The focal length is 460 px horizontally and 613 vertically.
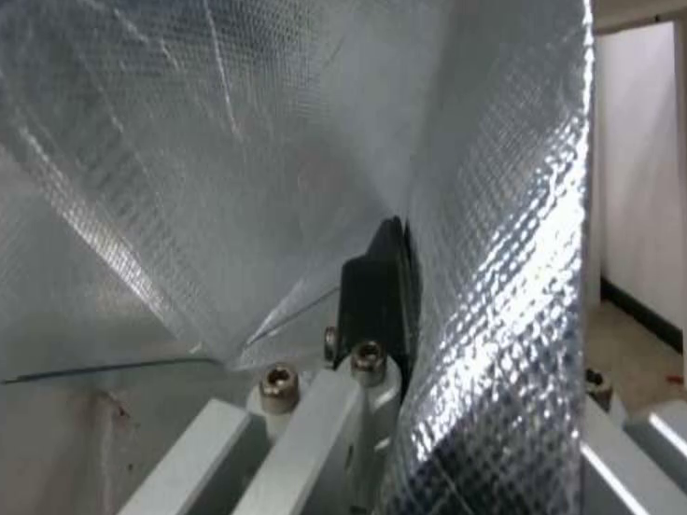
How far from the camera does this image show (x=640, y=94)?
1187mm

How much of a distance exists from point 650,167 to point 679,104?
301 millimetres

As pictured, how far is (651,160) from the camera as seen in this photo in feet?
3.90

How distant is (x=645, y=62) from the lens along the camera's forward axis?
3.780 ft

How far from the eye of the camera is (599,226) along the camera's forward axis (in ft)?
4.74

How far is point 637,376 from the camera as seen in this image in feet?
3.74

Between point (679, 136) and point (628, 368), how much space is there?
0.49 metres

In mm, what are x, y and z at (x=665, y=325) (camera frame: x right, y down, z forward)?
(901, 143, 1213)

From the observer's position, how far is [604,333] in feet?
4.36

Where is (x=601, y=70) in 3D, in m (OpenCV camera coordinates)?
(0.793, -0.429, 1.322)

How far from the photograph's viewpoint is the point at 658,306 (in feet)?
4.07

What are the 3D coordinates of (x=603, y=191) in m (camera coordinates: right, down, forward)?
(0.844, -0.159, 1.411)

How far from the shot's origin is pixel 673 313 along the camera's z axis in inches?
46.66

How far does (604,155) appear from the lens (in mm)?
1385
